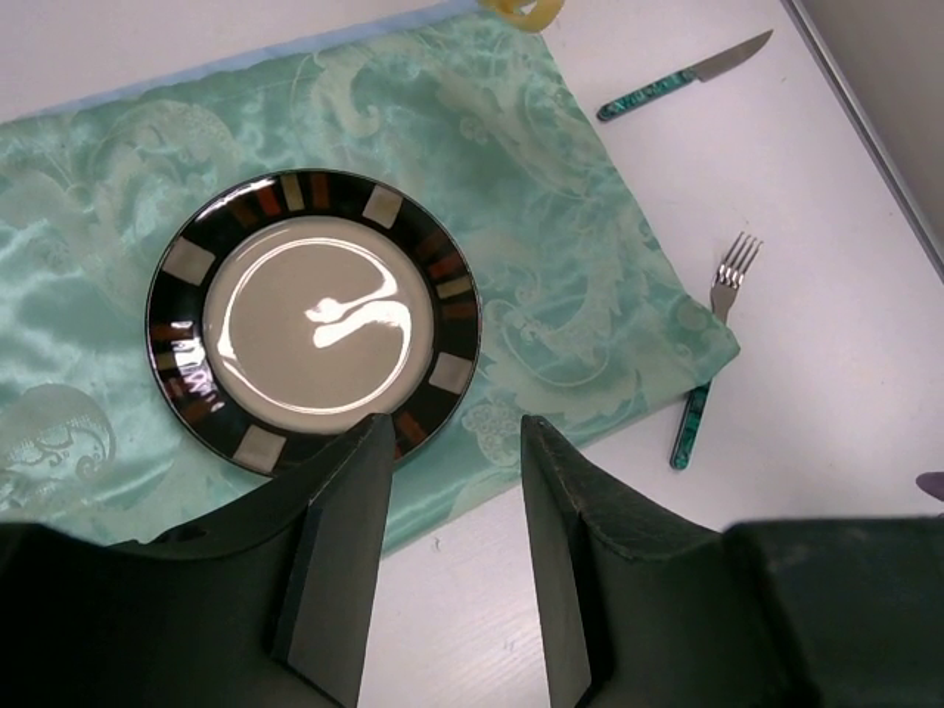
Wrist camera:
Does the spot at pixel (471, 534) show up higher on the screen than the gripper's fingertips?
No.
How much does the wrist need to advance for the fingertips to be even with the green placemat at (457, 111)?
37.8 cm from the fingertips.
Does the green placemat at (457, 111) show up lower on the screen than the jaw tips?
No.
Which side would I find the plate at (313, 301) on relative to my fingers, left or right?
For the plate, it's left.
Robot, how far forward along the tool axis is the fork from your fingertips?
29.4 cm or so.
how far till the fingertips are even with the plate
It's 21.2 cm.
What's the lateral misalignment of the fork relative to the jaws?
Approximately 22.9 cm right.
